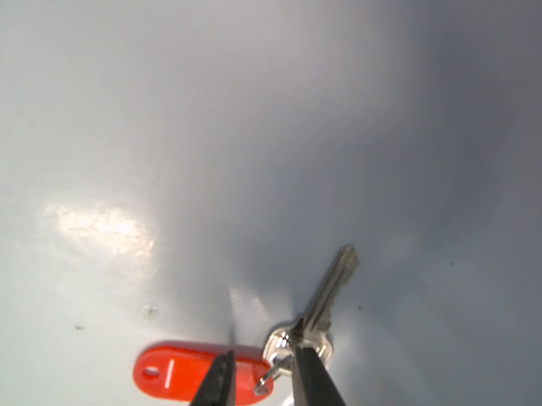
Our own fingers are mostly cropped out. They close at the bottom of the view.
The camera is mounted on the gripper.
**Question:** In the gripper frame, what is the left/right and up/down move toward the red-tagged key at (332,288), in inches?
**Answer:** Move the gripper 0.8 inches to the right and 1.0 inches up.

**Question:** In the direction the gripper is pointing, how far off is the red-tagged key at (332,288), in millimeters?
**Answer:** 14 millimeters more.

